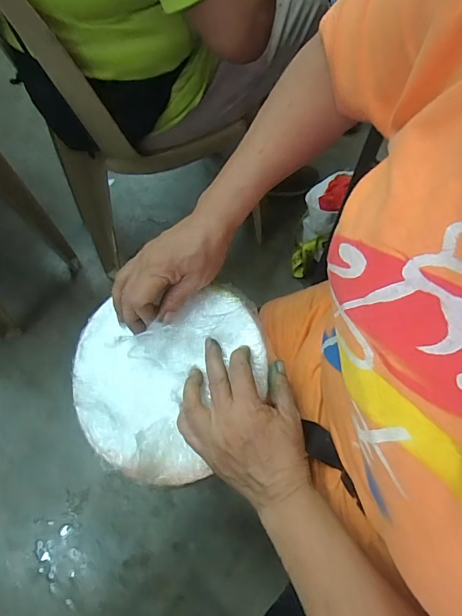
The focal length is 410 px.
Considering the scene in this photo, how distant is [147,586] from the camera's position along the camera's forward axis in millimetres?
794

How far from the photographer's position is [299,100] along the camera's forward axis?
13.40 inches

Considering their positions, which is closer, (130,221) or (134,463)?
(134,463)

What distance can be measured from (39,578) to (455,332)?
2.976 ft

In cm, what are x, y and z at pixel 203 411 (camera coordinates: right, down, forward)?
(-2.3, 8.6, 34.1)

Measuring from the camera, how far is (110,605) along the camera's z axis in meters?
0.771

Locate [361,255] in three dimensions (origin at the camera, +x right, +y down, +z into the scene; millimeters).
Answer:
(75, -30, 235)

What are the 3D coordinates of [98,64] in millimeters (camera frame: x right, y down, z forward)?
(-177, -324, 545)

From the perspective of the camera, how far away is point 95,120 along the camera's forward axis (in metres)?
0.626

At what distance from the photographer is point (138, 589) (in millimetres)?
793

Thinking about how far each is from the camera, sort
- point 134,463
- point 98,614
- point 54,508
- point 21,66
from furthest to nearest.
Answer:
1. point 54,508
2. point 98,614
3. point 21,66
4. point 134,463

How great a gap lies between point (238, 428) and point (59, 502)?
2.330ft

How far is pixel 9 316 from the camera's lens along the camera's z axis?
92.7cm

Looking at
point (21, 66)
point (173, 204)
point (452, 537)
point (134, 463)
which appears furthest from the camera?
point (173, 204)

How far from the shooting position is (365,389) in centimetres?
22.9

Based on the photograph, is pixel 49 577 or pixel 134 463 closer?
pixel 134 463

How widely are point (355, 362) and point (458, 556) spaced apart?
0.327 ft

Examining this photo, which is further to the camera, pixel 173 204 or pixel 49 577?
pixel 173 204

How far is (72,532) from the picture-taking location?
0.828 meters

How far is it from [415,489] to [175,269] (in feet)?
0.782

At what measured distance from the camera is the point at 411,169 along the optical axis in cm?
22.0

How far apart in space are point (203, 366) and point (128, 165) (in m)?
0.486

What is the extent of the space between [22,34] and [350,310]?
1.740 ft
